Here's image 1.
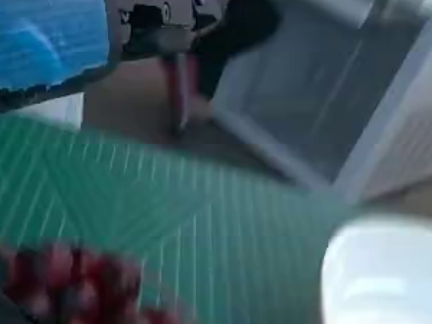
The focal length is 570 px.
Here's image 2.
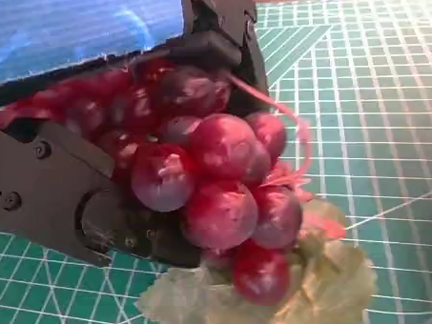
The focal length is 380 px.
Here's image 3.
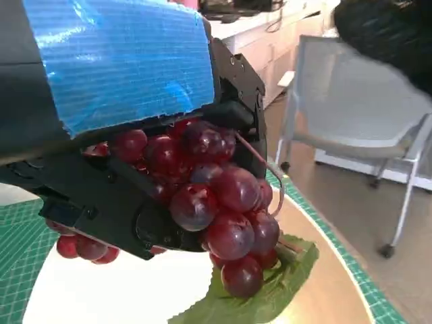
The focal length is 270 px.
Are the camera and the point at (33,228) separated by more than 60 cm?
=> no
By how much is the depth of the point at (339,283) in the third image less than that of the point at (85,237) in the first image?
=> 10.4 cm
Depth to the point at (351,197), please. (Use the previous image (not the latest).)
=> 15.0 cm
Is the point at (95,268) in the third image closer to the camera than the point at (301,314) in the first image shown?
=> yes
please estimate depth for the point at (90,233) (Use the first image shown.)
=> 31.9 cm
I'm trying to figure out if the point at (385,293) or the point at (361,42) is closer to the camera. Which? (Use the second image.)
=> the point at (385,293)
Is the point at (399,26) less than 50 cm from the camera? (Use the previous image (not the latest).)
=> yes
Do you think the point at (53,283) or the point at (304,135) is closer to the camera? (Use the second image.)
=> the point at (53,283)
